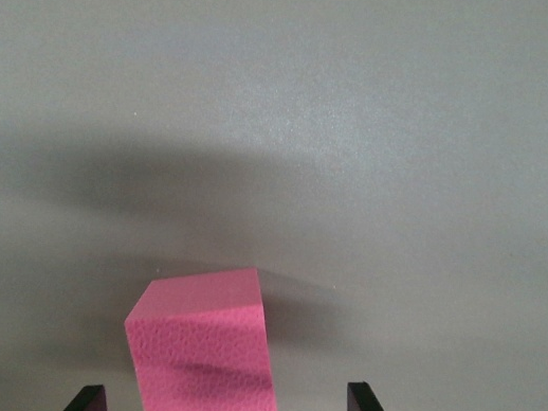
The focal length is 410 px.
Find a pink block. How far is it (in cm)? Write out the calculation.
Pixel: (195, 327)
Opposite edges: (135, 365), (267, 347)
Size in pixels = √((267 - 135)² + (365 - 347)²) = 133 px
Real size ≈ 5.8 cm
Depth = focal length × real size / size in pixels = 410 × 5.8 / 133 = 17.9 cm
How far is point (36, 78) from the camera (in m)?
0.203
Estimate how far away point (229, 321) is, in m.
0.173
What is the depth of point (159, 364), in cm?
17.8
